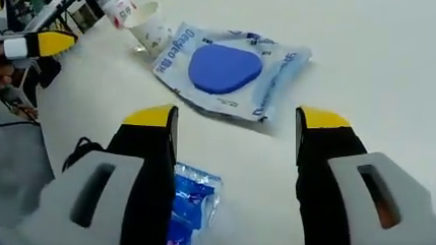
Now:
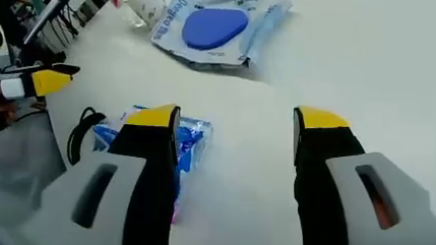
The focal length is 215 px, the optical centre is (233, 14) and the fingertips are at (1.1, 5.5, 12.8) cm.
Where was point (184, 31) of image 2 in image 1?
[191, 67]
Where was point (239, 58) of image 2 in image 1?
[254, 112]
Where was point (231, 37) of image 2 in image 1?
[243, 83]
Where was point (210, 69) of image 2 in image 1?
[220, 117]
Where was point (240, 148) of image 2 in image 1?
[252, 207]
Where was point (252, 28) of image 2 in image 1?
[268, 78]
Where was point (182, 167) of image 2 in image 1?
[194, 226]
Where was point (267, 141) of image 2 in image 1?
[281, 202]
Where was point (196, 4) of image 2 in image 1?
[204, 38]
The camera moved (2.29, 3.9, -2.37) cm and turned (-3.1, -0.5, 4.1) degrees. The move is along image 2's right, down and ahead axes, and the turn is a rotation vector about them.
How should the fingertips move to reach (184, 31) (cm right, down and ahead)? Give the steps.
Same point in image 1: (191, 67)
Lens distortion: too large to triangulate
Depth ~ 31.8 cm
Right of the camera ~ -7.4 cm
Down from the camera ~ 2.5 cm
Offset = (right, down, depth) - fingertips = (-7.4, 2.5, 31.8) - (1.1, 5.5, 12.8) = (-8.5, -3.0, 19.0) cm
Between the fingers? no
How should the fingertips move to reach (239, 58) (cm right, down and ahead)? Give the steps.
Same point in image 1: (254, 112)
Lens distortion: too large to triangulate
Depth ~ 22.7 cm
Right of the camera = (x - centre x) * depth / focal length = (239 - 233) * 22.7 / 215 = 0.6 cm
Down from the camera = (y - centre y) * depth / focal length = (58 - 14) * 22.7 / 215 = 4.6 cm
Offset = (right, down, depth) - fingertips = (0.6, 4.6, 22.7) - (1.1, 5.5, 12.8) = (-0.5, -0.9, 9.9) cm
Between the fingers? no
